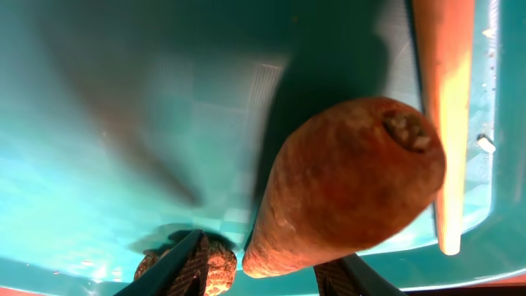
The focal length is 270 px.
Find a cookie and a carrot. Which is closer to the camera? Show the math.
Cookie: pixel (218, 267), depth ≈ 11.9 cm
Carrot: pixel (344, 181), depth ≈ 4.6 cm
Depths: 4.6 < 11.9
Closer to the camera: carrot
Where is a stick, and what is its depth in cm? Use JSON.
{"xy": [448, 123], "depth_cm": 5.6}
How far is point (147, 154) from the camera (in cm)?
7.9
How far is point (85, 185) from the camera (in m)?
0.095
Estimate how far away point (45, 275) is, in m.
0.201
